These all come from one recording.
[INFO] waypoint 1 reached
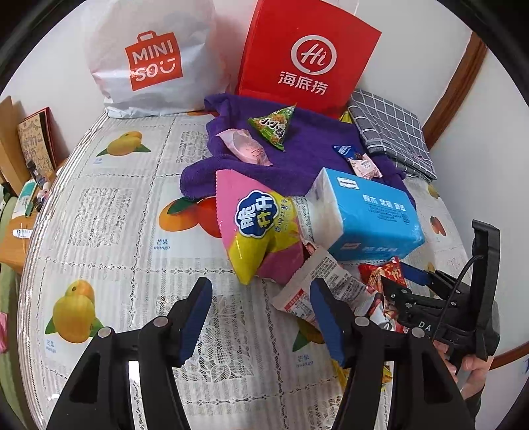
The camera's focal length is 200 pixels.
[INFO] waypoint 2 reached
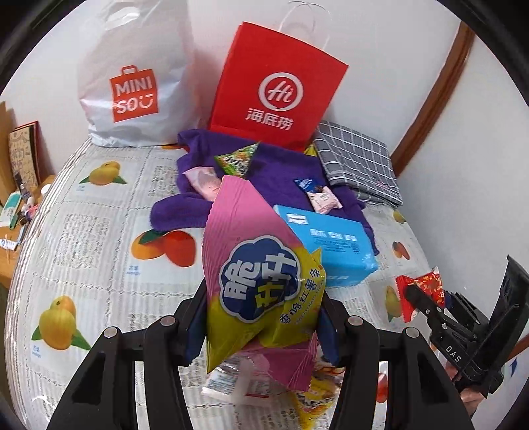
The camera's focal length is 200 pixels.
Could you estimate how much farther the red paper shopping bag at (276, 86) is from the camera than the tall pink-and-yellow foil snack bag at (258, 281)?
Around 23.2 centimeters deeper.
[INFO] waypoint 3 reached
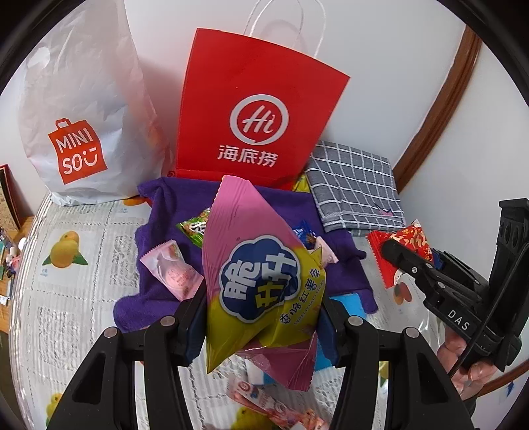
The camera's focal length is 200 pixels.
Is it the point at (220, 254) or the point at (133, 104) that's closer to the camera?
The point at (220, 254), by the look of it.
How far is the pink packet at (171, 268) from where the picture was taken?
The pink packet at (171, 268) sits about 21.5 centimeters away.
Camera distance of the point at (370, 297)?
That's 28.6 centimeters.
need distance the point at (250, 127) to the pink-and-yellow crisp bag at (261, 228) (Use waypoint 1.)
Approximately 23.2 centimeters.
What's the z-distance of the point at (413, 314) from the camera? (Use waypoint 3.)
32.6 centimeters.
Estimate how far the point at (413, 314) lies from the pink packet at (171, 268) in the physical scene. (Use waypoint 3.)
47.6 centimeters
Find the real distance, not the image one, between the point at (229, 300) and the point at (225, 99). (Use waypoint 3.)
My estimate is 24.9 centimeters.
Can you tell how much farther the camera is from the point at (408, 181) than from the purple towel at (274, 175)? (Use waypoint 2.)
Estimated 24.0 centimeters.
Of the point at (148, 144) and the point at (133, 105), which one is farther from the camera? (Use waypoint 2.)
The point at (148, 144) is the farther one.
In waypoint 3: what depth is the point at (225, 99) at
22.4 centimeters, roughly.
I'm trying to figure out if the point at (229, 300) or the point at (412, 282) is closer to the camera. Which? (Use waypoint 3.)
The point at (229, 300), I think.
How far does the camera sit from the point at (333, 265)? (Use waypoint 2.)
The camera is 22.8 centimeters from the point at (333, 265).
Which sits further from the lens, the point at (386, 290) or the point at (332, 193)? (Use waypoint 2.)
The farther one is the point at (332, 193).
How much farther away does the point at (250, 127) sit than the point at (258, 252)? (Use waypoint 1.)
Around 15.5 centimeters, I think.
